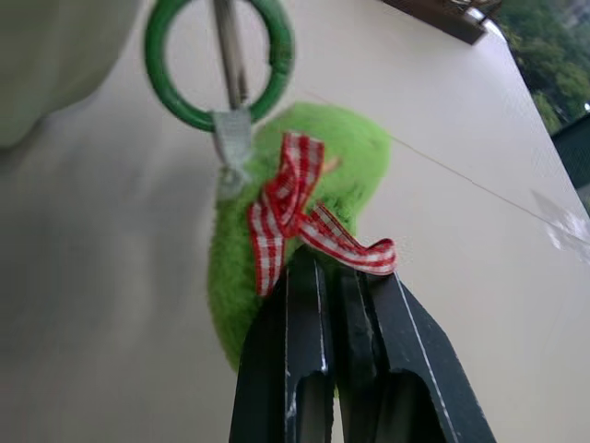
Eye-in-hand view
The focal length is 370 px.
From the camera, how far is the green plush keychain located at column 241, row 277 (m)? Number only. 0.081
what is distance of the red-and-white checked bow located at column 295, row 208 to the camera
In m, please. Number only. 0.083
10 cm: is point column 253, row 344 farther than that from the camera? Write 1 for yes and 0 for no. 0
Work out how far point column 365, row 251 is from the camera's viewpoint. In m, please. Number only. 0.079
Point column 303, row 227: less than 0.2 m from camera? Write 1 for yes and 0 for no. 1
